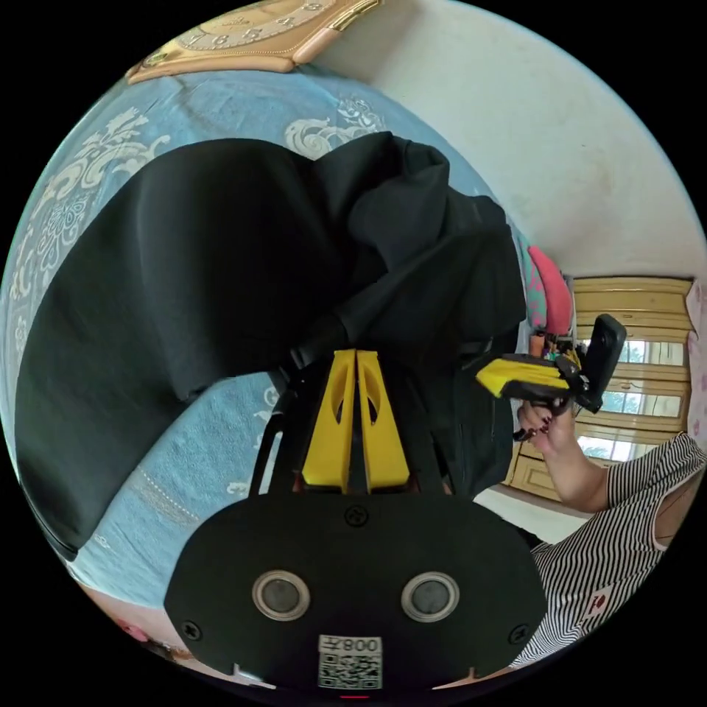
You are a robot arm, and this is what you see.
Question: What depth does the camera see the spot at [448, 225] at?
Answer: 215 mm

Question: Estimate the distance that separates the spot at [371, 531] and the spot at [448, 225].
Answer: 299 mm

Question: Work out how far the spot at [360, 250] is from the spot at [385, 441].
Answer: 195 mm

